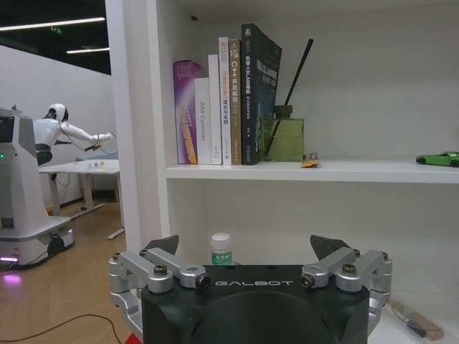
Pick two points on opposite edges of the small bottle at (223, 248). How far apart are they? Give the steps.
Physical size ≈ 3.9 cm
Opposite edges: (212, 249), (231, 248)
Apparent size = √((231 - 212)² + (249 - 248)²) = 19 px
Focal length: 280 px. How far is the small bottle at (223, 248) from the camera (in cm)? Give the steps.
Depth = focal length × physical size / apparent size = 280 × 3.9 / 19 = 57.5 cm
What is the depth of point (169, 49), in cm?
54.0
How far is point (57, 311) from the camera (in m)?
1.83
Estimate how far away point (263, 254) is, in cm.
77.7
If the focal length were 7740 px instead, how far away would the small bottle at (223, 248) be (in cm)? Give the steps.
Depth = focal length × physical size / apparent size = 7740 × 3.9 / 19 = 1588.7 cm
